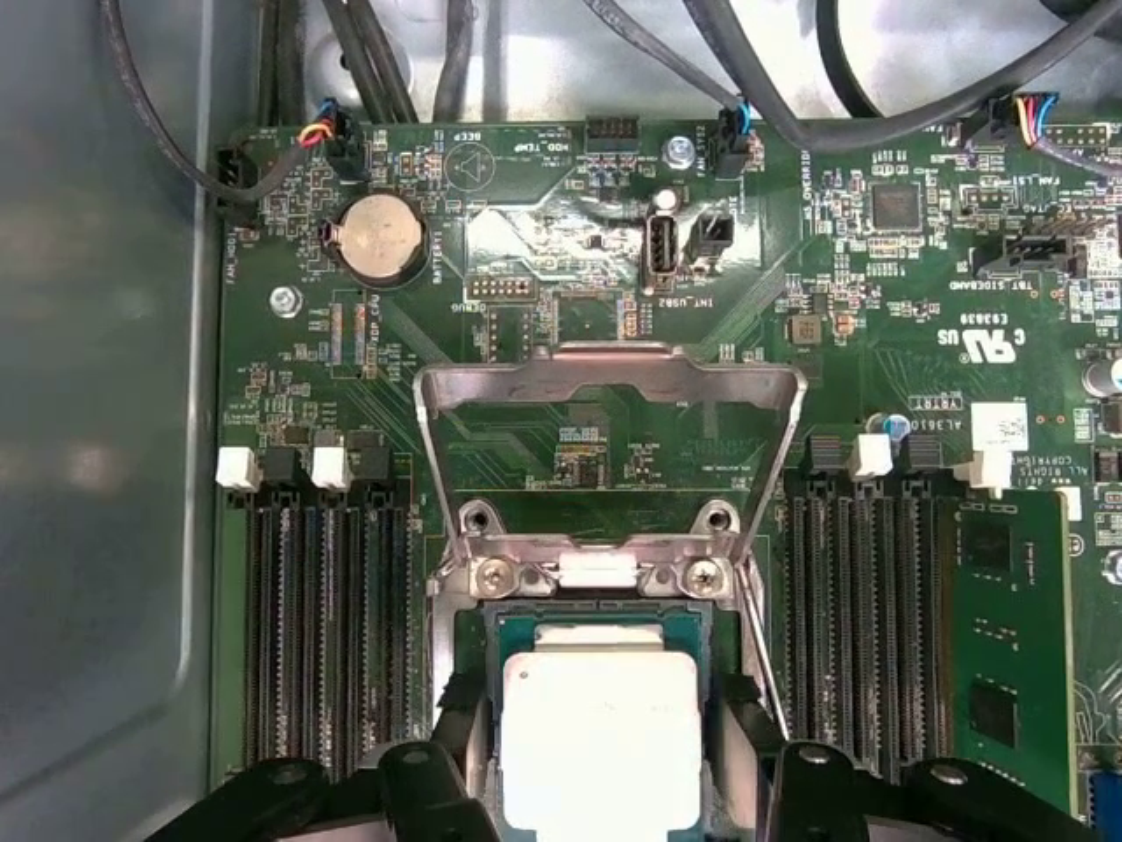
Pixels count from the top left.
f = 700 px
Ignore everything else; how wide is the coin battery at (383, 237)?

around 2.2 cm

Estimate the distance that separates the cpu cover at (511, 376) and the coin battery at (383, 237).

around 7.2 cm

